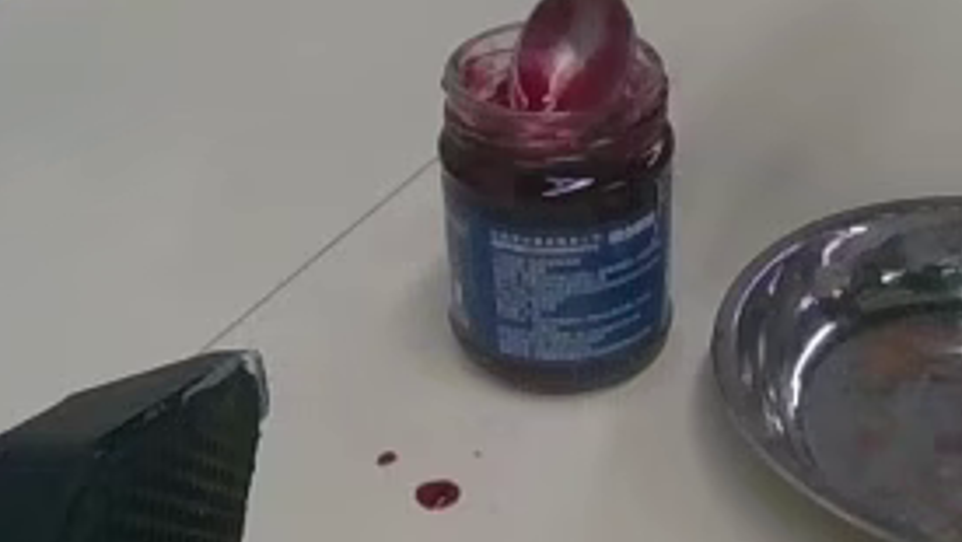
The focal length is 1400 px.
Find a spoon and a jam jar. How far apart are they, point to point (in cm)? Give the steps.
Spoon: at (575, 43), depth ≈ 32.0 cm
Jam jar: at (561, 194), depth ≈ 31.9 cm
Difference in the image plane ≈ 3.5 cm
Depth difference = 32.0 − 31.9 = 0.1 cm
Total distance = √(difference in the image plane² + depth difference²) = √(3.5² + 0.1²) = 3.5 cm
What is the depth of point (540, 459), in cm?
33.6
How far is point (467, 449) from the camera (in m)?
0.338
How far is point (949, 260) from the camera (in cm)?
37.5
